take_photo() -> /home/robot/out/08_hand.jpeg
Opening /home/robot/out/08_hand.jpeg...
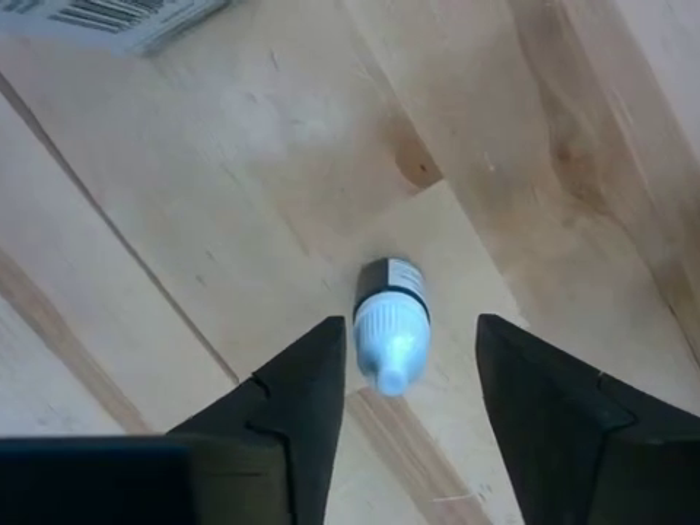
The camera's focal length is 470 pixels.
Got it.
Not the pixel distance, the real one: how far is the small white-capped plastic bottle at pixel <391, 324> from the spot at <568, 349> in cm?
6.8cm
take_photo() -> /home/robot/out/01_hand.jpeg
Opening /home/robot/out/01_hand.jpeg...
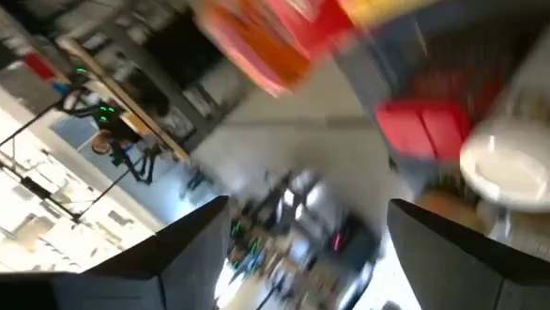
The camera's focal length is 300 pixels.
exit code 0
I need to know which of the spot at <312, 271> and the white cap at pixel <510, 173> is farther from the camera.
the spot at <312, 271>
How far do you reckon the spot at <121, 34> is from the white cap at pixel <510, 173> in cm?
283.7cm
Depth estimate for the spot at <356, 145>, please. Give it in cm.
199.2cm
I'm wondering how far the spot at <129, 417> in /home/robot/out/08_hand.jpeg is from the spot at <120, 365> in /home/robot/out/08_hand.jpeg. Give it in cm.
2.0cm
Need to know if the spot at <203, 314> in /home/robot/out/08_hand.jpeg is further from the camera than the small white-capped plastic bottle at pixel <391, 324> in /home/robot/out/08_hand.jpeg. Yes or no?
yes
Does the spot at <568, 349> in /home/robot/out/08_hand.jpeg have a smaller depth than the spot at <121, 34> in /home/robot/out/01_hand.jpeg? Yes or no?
yes
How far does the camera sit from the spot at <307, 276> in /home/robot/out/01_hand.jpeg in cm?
315.7cm
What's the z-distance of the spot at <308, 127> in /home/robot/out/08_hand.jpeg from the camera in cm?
12.3cm
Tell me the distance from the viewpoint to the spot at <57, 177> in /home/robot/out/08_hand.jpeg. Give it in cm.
13.5cm
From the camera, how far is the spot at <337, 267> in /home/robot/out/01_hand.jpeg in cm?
316.8cm
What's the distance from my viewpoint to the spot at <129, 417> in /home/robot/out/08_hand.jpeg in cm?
15.9cm
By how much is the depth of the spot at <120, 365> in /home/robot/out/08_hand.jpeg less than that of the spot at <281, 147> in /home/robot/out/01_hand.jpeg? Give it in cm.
281.7cm
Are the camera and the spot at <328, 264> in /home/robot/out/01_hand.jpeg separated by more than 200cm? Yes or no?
yes
